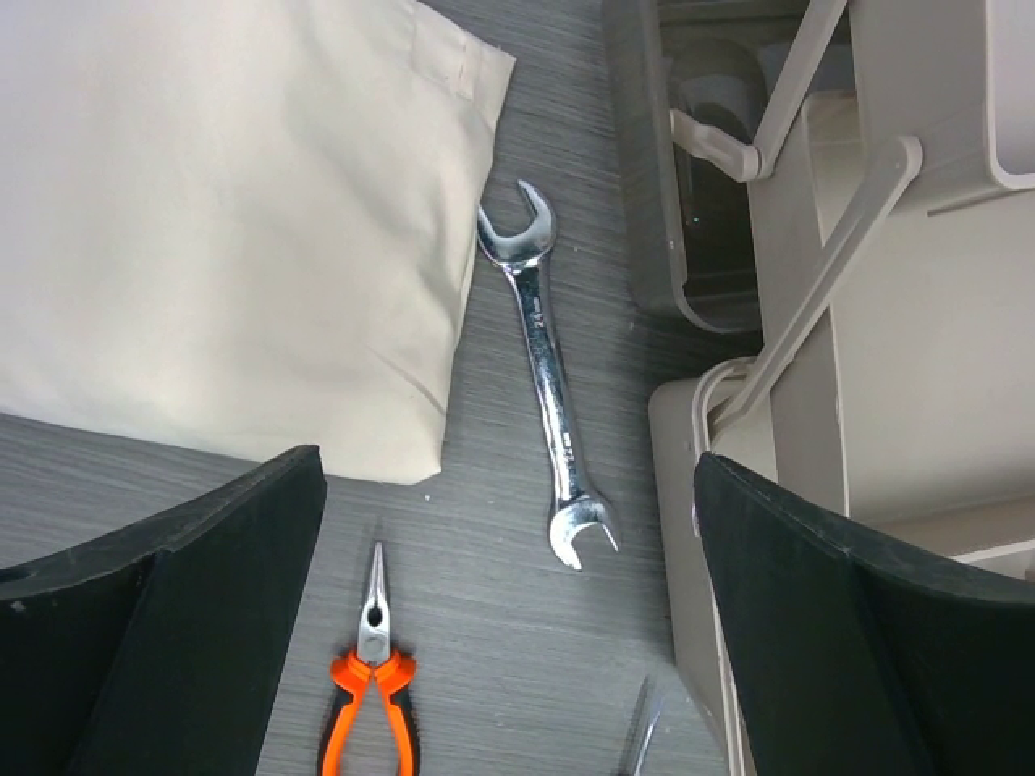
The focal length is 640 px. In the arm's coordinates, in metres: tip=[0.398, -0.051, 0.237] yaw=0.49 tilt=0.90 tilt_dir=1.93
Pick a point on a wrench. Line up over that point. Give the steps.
Wrench: pixel (579, 508)
Spot straight below the gripper: (453, 423)
Gap right in the picture: about 0.074 m
Gap up in the picture: about -0.050 m
Picture right, in the arm's axes = (cos(yaw), sin(yaw)) = (cos(0.49), sin(0.49)) = (0.882, 0.471)
Picture up, in the arm's axes = (-sin(yaw), cos(yaw)) = (-0.471, 0.882)
Move = gap right * picture right + gap up * picture up = 0.074 * (0.882, 0.471) + (-0.050) * (-0.471, 0.882) = (0.089, -0.009) m
Goal = tip + move = (0.398, -0.051) + (0.089, -0.009) = (0.487, -0.060) m
Length of the move = sqrt(0.089^2 + (-0.009)^2) = 0.089 m
Lined up already (within 0.02 m)? 0.089 >= 0.02, so no
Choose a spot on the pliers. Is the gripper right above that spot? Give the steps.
Pliers: pixel (375, 662)
Spot straight below the gripper: (453, 423)
Gap right in the picture: about -0.041 m
Gap up in the picture: about -0.131 m
Picture right, in the arm's axes = (cos(yaw), sin(yaw)) = (cos(0.49), sin(0.49)) = (0.882, 0.471)
Picture up, in the arm's axes = (-sin(yaw), cos(yaw)) = (-0.471, 0.882)
Move = gap right * picture right + gap up * picture up = -0.041 * (0.882, 0.471) + (-0.131) * (-0.471, 0.882) = (0.026, -0.135) m
Goal = tip + move = (0.398, -0.051) + (0.026, -0.135) = (0.424, -0.186) m
Length of the move = sqrt(0.026^2 + (-0.135)^2) = 0.137 m
Lined up (within 0.02 m)? 0.137 >= 0.02, so no
